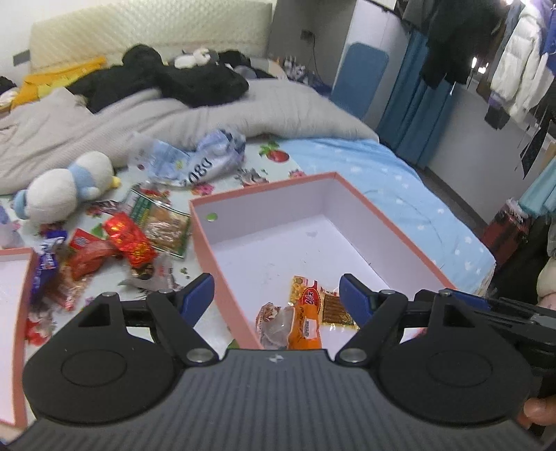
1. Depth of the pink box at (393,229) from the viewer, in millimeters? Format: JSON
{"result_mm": 434}
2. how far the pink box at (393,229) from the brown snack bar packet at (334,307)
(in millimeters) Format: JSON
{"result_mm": 173}
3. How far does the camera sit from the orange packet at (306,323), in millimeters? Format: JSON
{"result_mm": 376}
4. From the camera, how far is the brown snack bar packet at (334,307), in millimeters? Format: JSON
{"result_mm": 420}
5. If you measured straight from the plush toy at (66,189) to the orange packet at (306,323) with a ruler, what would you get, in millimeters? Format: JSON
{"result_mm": 521}
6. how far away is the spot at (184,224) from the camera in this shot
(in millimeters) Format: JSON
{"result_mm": 482}
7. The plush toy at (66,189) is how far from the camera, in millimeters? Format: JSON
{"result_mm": 397}
